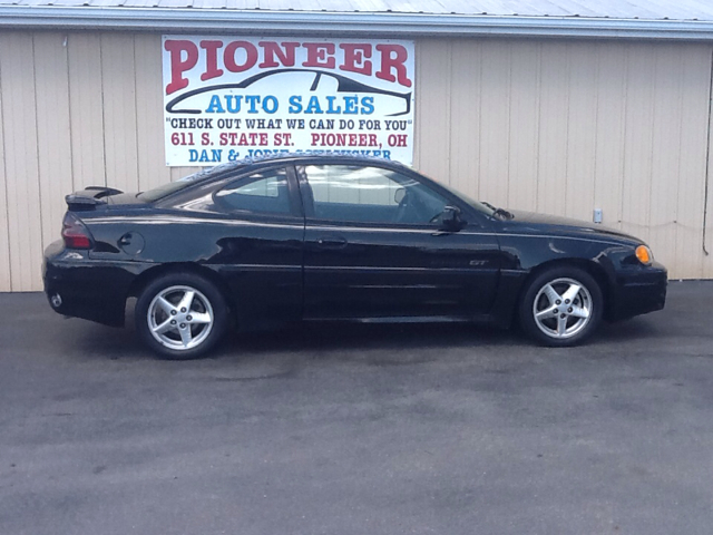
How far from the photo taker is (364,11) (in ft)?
29.6

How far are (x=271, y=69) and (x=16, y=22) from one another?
7.96ft

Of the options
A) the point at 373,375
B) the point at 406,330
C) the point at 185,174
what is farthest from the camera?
the point at 185,174

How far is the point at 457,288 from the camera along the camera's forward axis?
7.08 meters

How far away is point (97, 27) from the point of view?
8.95 metres

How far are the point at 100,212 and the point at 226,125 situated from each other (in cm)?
279

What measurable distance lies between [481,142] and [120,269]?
4.48m

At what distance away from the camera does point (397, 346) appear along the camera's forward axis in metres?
7.40

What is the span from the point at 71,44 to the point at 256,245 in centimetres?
372

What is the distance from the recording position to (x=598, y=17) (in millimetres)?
9422

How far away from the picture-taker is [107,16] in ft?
28.7

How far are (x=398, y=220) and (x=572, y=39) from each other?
3761 millimetres

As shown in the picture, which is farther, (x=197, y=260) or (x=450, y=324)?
(x=450, y=324)

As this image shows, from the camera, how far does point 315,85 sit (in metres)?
9.44

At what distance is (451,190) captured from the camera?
738cm

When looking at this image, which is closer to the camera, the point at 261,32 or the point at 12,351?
the point at 12,351

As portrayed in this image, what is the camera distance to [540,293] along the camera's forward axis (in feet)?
23.7

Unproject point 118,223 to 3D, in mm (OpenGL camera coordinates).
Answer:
(-1715, 317, -6773)

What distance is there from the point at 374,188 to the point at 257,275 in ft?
3.69

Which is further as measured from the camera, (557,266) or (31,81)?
(31,81)

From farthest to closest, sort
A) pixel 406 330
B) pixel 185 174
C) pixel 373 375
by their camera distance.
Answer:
pixel 185 174, pixel 406 330, pixel 373 375

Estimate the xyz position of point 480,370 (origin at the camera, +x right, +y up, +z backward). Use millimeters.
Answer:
(883, -733, -6676)

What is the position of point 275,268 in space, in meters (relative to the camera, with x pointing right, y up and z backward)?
(-0.59, 0.00, -6.88)
